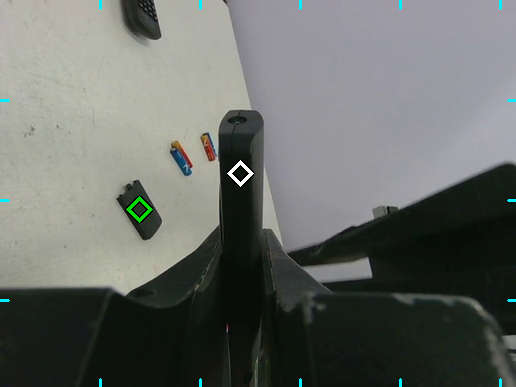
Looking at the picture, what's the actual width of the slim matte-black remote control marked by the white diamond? My estimate is 1.3 cm.
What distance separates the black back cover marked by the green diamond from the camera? Estimated at 33.0 cm.
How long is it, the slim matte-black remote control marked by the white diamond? 5.0 cm end to end.
